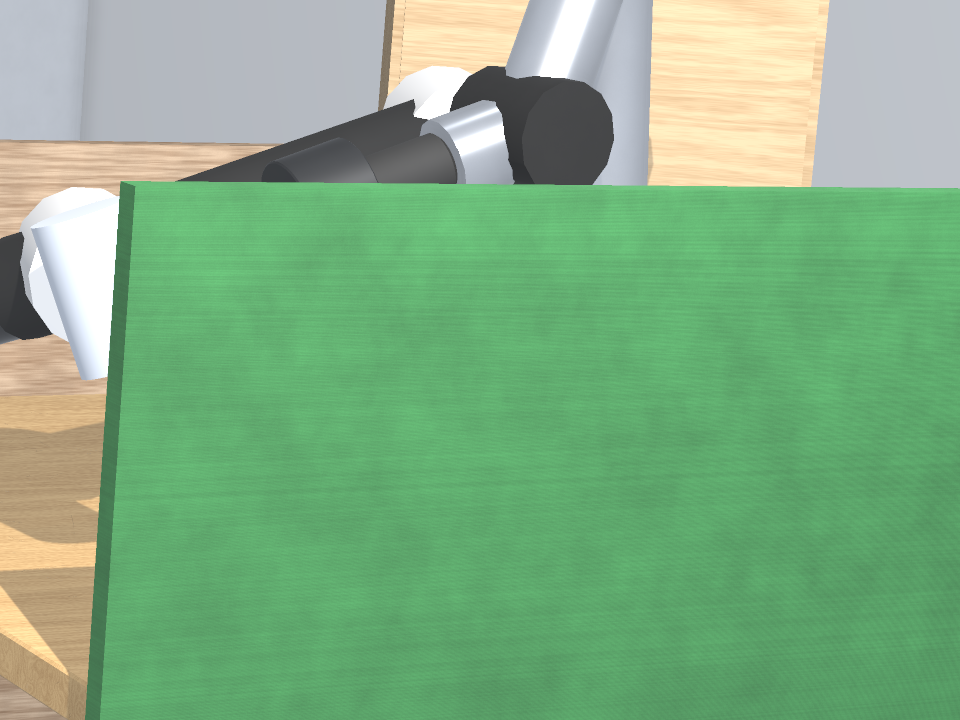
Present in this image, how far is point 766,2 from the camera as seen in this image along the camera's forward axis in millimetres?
2949

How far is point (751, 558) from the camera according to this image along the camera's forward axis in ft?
7.724

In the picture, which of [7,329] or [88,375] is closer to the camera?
[88,375]

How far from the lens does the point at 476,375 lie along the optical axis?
2223mm

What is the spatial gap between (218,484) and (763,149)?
3.080 feet

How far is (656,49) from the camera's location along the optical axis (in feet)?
9.683

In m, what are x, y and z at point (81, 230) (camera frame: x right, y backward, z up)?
(-0.253, -2.338, 0.082)

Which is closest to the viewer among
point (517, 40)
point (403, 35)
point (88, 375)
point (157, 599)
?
point (157, 599)

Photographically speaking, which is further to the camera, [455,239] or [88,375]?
[88,375]

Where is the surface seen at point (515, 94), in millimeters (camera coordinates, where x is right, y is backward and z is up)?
(24, -2477, 179)

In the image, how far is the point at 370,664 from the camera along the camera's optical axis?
2.224 metres

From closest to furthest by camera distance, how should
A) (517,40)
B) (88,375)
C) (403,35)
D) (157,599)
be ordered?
(157,599), (88,375), (517,40), (403,35)

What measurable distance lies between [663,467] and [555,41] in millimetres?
349

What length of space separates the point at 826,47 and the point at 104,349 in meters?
4.250

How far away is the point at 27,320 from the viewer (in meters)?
2.521

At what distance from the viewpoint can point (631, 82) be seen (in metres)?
2.563

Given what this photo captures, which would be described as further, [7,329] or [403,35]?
[403,35]

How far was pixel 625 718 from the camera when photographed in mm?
2328

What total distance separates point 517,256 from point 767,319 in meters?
0.193

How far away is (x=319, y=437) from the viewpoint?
217.6 cm

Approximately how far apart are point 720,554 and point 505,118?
1.124ft

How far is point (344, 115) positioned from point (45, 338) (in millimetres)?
3711

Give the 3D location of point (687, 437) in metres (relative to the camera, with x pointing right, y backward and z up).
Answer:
(0.130, -2.311, -0.049)
